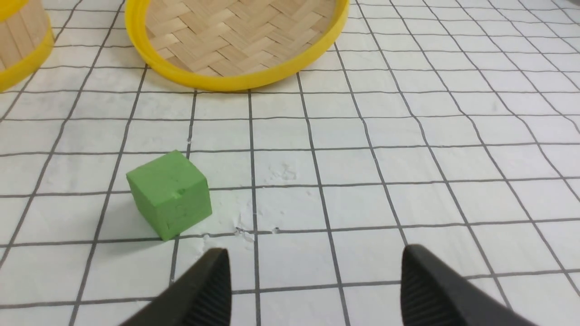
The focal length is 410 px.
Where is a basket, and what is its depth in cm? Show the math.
Position in the image: (222, 45)
Endpoints: (134, 45), (331, 45)
Size in pixels = 331 − 134 = 197 px
True size ≈ 18.0 cm
Depth = focal length × true size ÷ size in pixels = 410 × 18.0 ÷ 197 = 37.5 cm
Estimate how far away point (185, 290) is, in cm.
9.0
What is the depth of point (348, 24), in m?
0.480
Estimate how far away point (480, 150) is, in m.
0.334
